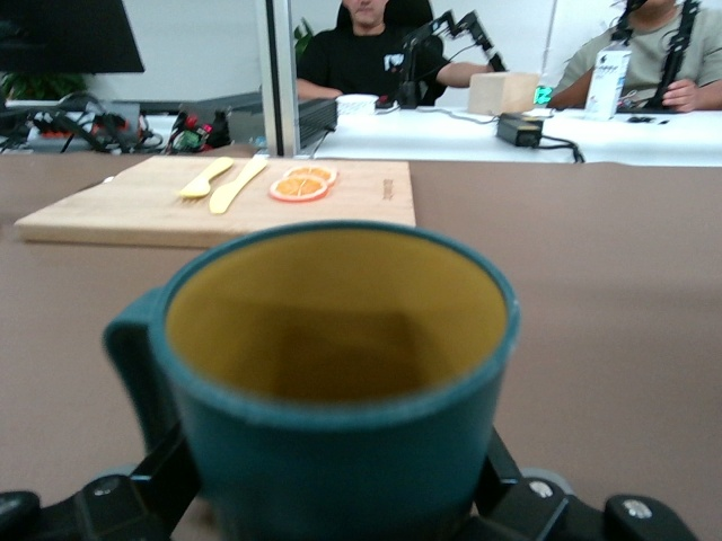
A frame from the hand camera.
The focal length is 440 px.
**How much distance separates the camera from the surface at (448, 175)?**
0.553 m

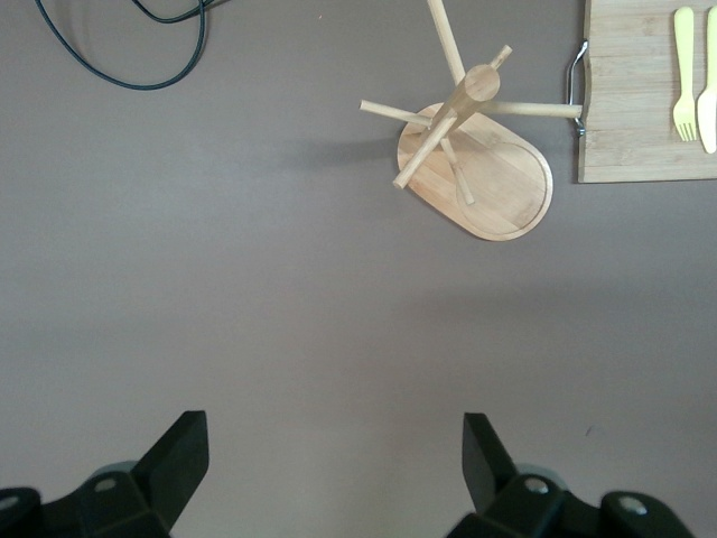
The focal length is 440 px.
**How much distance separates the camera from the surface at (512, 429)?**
0.635 m

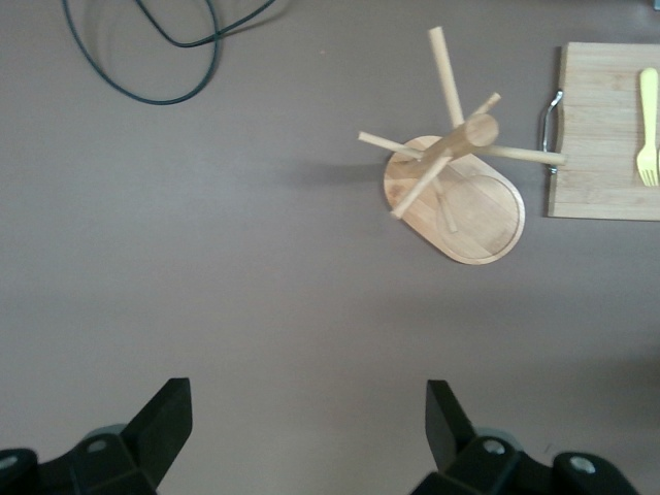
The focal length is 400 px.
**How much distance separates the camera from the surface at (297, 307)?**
0.600 m

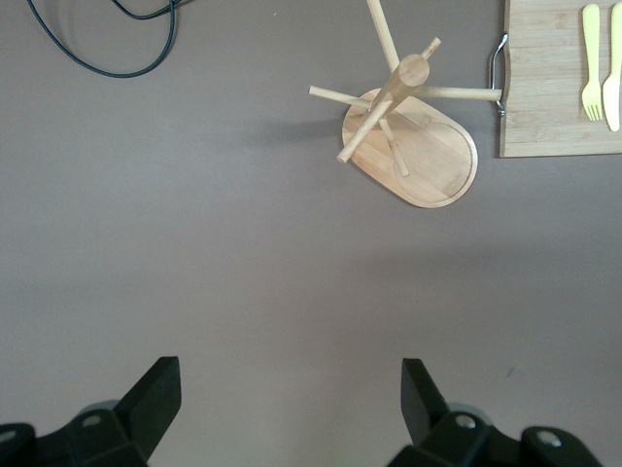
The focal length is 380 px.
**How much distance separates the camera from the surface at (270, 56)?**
0.563 m

